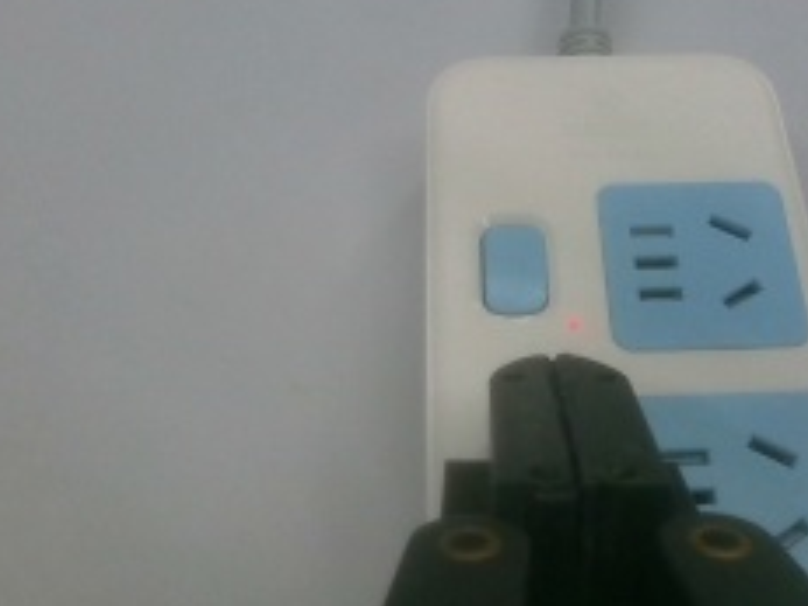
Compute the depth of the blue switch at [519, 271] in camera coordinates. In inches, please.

around 5.3in

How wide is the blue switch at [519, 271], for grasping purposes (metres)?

around 0.011m

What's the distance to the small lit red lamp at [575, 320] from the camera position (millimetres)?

around 131mm

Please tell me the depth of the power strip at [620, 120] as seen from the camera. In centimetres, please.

around 14.9cm

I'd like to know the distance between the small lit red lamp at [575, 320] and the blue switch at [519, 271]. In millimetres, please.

around 14mm

